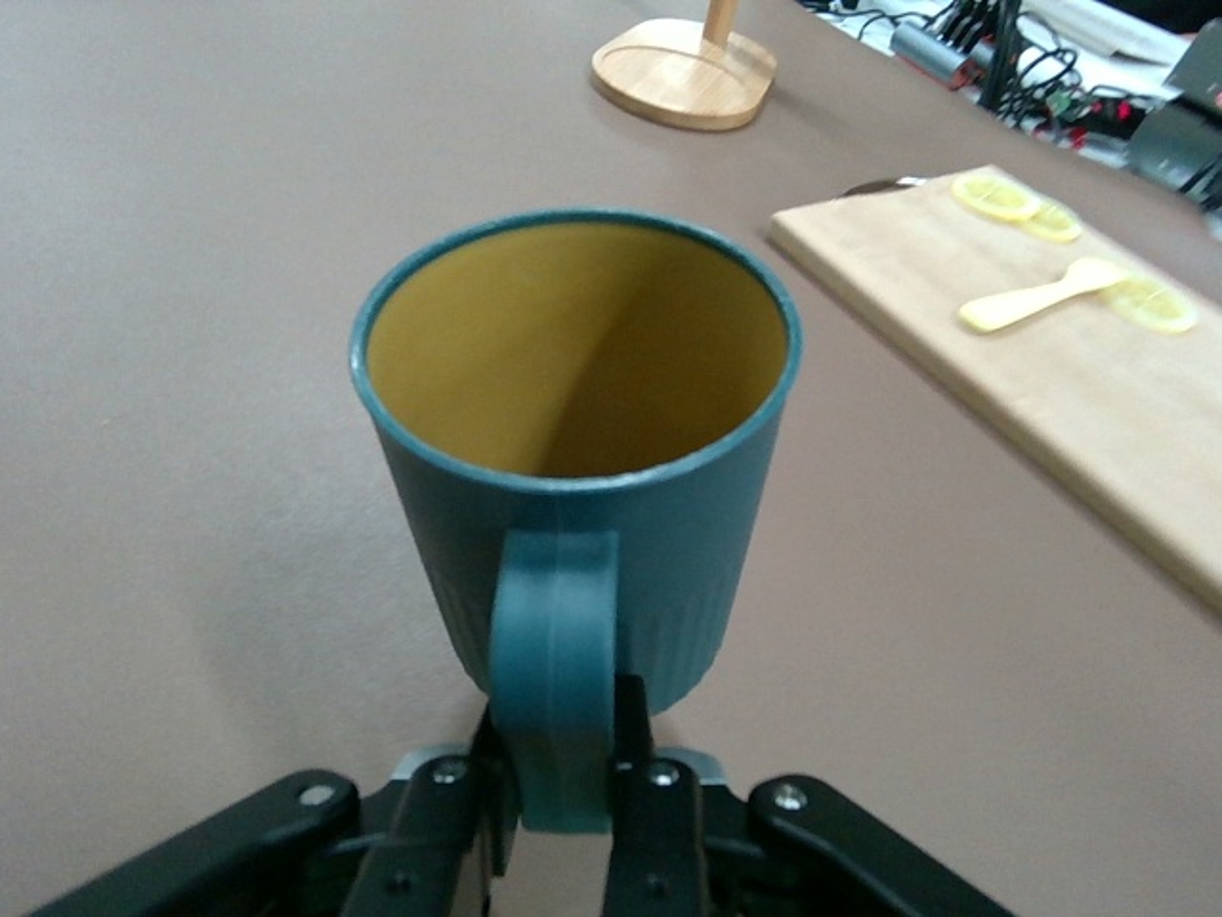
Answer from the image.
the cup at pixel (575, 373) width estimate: 2.7 inches
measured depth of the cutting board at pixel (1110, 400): 15.2 inches
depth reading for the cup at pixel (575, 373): 7.2 inches
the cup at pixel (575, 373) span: 4.2 inches
